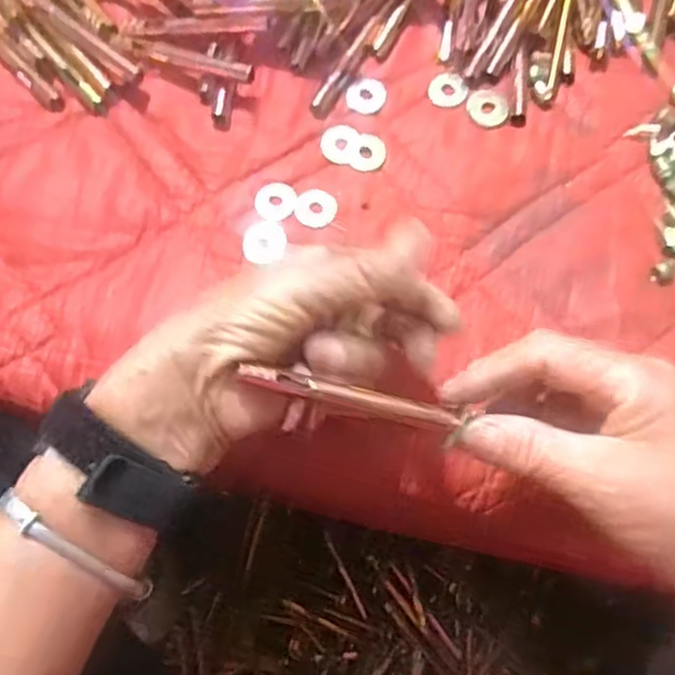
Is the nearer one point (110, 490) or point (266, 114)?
point (110, 490)

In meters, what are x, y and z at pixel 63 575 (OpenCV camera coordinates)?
(-0.105, 0.091, 0.274)

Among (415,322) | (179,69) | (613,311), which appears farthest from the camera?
(179,69)

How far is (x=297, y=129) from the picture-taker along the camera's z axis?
421 mm

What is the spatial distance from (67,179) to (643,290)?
0.32 m

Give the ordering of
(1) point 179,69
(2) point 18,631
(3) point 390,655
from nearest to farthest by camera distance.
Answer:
(2) point 18,631
(1) point 179,69
(3) point 390,655

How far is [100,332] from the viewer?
373 mm

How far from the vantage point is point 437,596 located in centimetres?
62.5

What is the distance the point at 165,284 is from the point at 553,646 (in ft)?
1.67

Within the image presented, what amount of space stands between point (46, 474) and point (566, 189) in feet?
1.02

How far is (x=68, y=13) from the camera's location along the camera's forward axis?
425 millimetres

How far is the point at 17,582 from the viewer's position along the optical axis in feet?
0.88

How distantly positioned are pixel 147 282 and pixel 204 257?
0.03 metres

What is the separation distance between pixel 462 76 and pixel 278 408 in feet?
0.78

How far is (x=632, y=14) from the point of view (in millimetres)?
445

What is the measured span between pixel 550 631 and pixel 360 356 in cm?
48.5

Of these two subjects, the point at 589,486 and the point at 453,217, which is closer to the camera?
the point at 589,486

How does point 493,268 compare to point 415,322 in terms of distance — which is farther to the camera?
point 493,268

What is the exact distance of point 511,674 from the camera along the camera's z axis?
0.65 m

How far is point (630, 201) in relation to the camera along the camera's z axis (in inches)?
16.34

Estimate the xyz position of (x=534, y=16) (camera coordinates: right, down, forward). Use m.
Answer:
(0.112, -0.182, 0.430)

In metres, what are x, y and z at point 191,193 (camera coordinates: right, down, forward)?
(-0.080, -0.079, 0.409)

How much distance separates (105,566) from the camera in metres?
0.28
